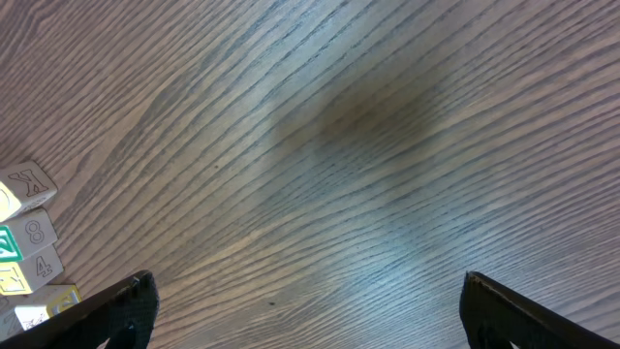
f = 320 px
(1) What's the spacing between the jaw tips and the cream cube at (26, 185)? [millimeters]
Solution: 250 millimeters.
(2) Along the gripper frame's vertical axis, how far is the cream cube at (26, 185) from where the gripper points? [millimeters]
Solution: 33 millimeters down.
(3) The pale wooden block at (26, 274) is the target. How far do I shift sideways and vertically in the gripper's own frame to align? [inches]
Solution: 8.8 inches to the left and 4.1 inches down.
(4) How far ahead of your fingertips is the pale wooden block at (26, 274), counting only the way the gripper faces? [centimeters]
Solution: 11.8 centimeters.
